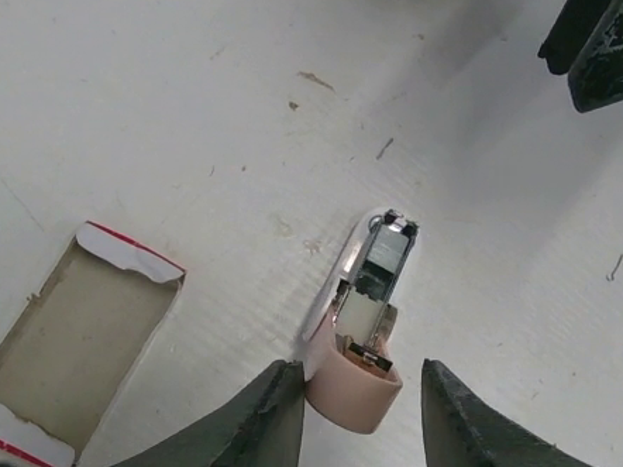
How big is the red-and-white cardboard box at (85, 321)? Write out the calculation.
Actual span: about 7.6 cm
Opposite edges: (7, 451), (134, 241)
Span in the image = sqrt((134 - 7)^2 + (451 - 241)^2) = 245 px
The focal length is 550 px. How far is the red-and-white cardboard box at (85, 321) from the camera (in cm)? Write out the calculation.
Depth = focal length * actual span / span in the image = 550 * 7.6 / 245 = 17.1 cm
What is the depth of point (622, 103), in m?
0.28
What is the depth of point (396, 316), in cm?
21.4
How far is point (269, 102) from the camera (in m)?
0.22
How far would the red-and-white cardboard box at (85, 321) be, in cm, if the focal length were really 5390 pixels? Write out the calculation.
Depth = focal length * actual span / span in the image = 5390 * 7.6 / 245 = 167.2 cm
